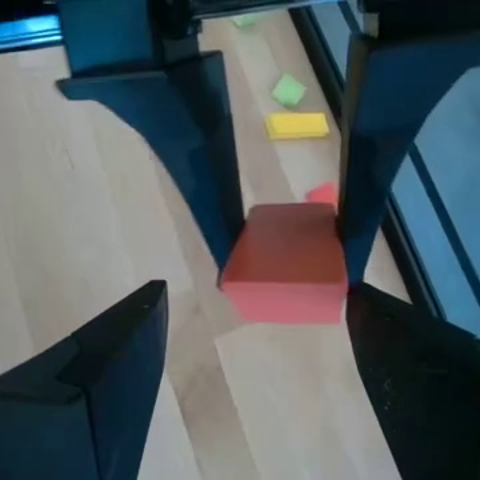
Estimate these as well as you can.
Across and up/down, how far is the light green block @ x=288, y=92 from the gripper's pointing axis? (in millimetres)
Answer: 76 mm to the right, 39 mm up
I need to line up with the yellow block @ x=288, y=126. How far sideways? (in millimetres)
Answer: 74 mm to the right
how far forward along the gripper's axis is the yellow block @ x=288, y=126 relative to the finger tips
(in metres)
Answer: About 0.395 m
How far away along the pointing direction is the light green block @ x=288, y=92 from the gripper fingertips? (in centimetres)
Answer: About 42.3 cm
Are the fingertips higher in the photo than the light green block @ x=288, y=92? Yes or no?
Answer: No
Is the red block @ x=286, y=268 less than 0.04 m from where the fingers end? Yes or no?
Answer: Yes
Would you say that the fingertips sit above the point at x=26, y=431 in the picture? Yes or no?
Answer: Yes
